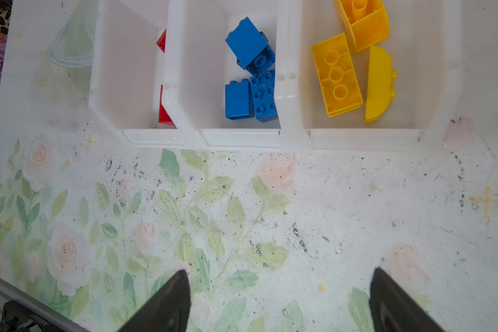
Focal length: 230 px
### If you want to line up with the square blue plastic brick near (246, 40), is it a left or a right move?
left

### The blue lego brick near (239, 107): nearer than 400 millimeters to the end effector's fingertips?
Yes.

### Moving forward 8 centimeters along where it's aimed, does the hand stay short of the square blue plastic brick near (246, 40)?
Yes.

